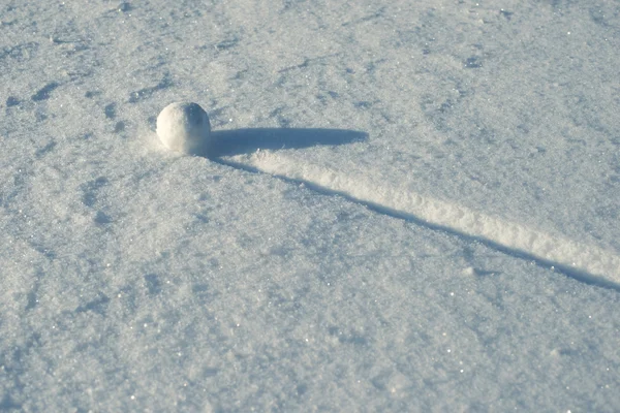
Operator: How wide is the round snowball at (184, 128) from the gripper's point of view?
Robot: approximately 0.08 m
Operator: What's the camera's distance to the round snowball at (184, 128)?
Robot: approximately 1.55 m
